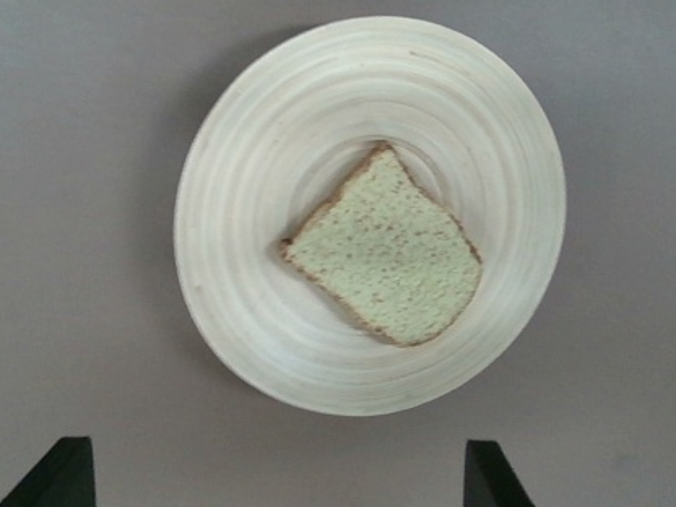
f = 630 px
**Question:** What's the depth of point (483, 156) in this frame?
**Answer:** Approx. 19.6 in.

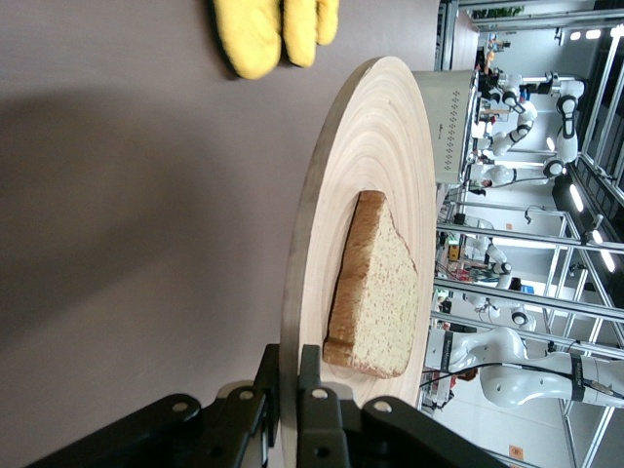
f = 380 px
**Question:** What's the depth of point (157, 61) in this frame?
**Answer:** Approx. 10.0 in.

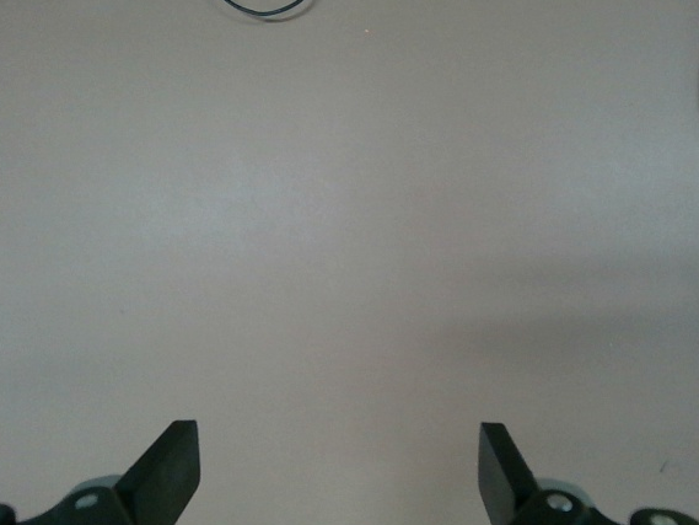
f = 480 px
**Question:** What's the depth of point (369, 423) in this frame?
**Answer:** Approx. 24.9 in.

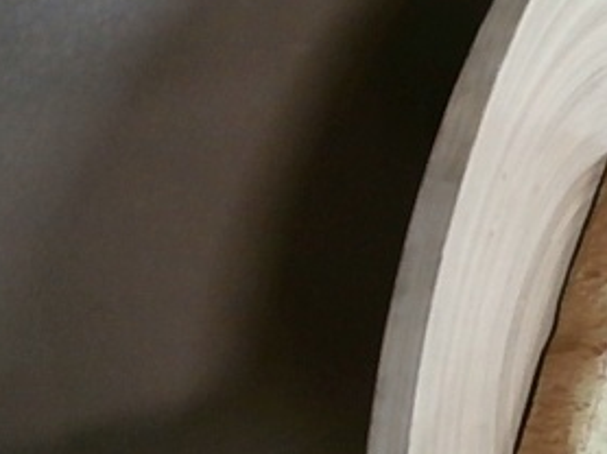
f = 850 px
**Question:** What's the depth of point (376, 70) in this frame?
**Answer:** Approx. 7.9 in.

